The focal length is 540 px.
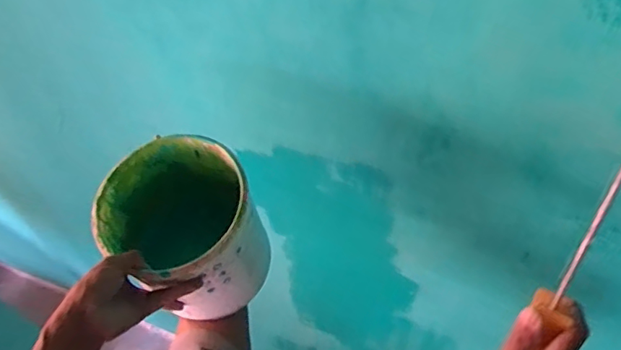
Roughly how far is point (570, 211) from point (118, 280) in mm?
580

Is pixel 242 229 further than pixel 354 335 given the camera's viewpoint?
No

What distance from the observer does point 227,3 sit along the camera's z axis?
0.679m

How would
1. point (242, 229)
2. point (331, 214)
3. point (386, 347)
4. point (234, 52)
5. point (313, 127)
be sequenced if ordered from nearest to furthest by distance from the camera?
point (242, 229) → point (234, 52) → point (313, 127) → point (331, 214) → point (386, 347)

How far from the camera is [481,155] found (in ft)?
2.345

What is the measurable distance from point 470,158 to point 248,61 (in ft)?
1.100

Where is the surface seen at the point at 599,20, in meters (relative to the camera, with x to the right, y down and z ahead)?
(0.265, -0.141, 0.493)

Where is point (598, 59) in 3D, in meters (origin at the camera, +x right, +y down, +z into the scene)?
(0.281, -0.112, 0.524)

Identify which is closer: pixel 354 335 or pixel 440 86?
pixel 440 86

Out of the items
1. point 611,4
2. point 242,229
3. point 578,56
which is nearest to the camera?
point 611,4

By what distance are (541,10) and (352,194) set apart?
1.646ft

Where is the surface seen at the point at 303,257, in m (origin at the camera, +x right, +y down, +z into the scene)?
(-0.016, 0.198, 1.284)

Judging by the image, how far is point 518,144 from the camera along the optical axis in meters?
0.668

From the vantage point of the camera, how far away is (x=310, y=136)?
86.9 centimetres

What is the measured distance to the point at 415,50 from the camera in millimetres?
608

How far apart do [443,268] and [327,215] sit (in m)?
0.247

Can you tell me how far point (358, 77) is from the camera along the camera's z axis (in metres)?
0.693

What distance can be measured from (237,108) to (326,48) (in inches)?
9.90

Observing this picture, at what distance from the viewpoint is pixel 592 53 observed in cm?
52.2

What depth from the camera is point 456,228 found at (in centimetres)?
90.9

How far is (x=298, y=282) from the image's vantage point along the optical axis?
1.391 m

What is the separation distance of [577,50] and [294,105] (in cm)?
40.9

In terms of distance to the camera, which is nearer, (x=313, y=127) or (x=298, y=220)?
(x=313, y=127)
